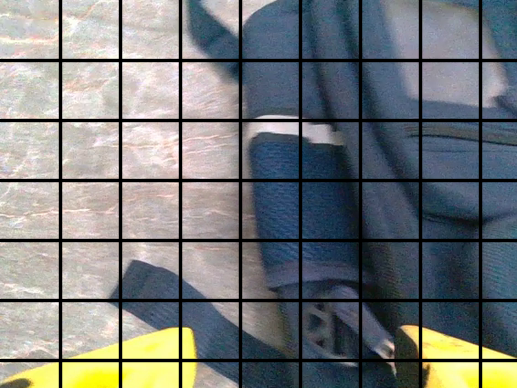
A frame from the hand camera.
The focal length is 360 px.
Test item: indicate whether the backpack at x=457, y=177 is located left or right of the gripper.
Right
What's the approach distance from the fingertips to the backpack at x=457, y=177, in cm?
About 9.1 centimeters
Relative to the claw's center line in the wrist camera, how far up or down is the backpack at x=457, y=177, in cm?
1.5 centimeters up
